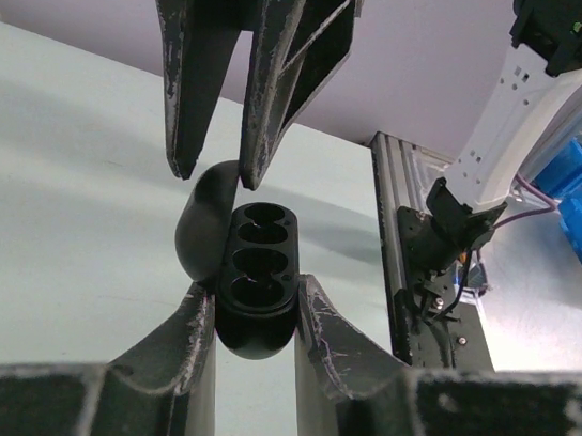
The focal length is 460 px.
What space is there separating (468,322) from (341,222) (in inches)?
8.58

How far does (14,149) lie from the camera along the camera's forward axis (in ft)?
1.819

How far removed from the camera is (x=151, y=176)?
0.606m

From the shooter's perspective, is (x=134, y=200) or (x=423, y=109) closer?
(x=134, y=200)

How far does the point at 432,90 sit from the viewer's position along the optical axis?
0.839 meters

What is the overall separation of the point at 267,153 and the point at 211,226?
0.034 metres

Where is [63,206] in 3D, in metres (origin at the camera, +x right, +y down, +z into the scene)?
(-0.264, -0.013, 0.521)

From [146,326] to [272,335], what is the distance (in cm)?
37.2

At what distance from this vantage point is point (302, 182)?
0.716 metres

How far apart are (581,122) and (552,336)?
0.397m

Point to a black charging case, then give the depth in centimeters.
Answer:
(259, 274), 13.5 centimeters

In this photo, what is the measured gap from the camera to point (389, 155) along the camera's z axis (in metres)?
0.857

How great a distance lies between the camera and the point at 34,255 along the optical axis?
465 millimetres

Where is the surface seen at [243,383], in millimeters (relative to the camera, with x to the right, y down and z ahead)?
(-48, 165, 455)

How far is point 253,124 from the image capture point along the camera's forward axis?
0.469 feet

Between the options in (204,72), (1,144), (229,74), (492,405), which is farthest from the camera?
(229,74)

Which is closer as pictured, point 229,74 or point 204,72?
point 204,72

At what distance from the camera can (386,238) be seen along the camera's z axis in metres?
0.695
